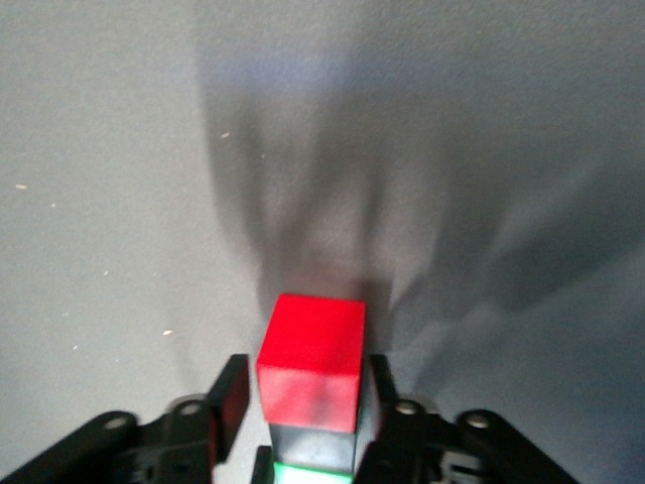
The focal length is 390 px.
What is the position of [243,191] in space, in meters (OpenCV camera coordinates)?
(-0.028, -0.018, 0.133)

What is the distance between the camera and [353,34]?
0.101 m

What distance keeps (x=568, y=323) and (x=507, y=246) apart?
0.043 metres

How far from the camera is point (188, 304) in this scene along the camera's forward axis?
16.8 cm

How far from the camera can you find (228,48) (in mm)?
108

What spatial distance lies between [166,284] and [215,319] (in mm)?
25

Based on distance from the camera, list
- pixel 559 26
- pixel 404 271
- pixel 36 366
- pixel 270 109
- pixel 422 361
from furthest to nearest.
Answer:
1. pixel 36 366
2. pixel 422 361
3. pixel 404 271
4. pixel 270 109
5. pixel 559 26

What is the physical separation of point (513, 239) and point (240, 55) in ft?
0.333

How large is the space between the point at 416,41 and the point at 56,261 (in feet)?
0.538

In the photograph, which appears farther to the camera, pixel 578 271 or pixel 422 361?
pixel 422 361

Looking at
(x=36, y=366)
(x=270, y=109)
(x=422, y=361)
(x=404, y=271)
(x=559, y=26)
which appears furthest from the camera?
(x=36, y=366)

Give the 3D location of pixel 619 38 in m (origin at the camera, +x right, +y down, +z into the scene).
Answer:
(0.070, -0.049, 0.093)

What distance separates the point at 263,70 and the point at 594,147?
9.5 cm

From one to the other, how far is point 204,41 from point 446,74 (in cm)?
6.7

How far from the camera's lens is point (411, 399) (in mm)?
119

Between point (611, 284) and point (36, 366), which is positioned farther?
point (36, 366)

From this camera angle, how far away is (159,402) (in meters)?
0.213

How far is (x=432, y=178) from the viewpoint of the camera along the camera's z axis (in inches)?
4.72

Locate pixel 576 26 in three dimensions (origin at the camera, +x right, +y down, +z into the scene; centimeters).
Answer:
(6.0, -5.2, 9.3)

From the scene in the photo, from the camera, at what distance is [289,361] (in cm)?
12.2

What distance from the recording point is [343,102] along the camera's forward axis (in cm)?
11.1

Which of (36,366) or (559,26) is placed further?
(36,366)

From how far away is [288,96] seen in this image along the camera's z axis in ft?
0.369
